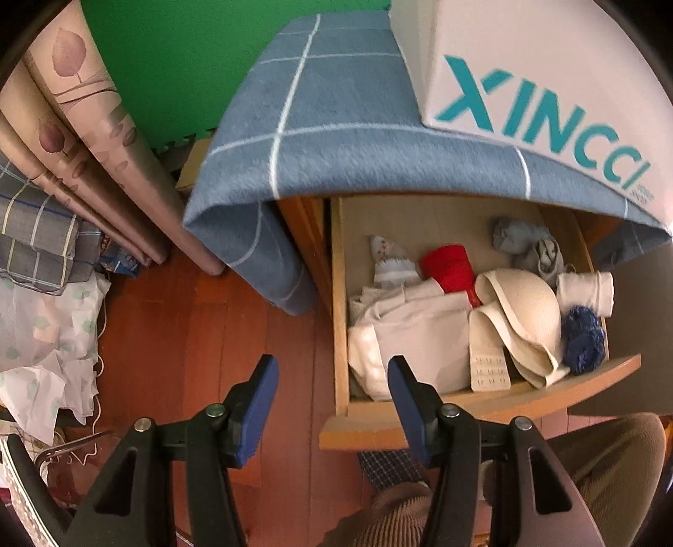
the depth at the spot at (342, 87)? Answer in cm.
12.5 centimetres.
Distance from camera to the folded white garment seen at (421, 333): does it exceed 50 centimetres?
No.
What distance separates the spot at (333, 86) from the camera? Answer in cm.
12.7 centimetres.
Distance, the cream padded bra seen at (521, 311) to the blue checked cloth seen at (336, 126)? Answer in cm.
25.9 centimetres.
Depth-wise, the blue checked cloth seen at (336, 126) or the cream padded bra seen at (521, 311): which comes first?
The blue checked cloth.
The spot at (341, 290) — depth? Answer in cm.
26.9 centimetres.
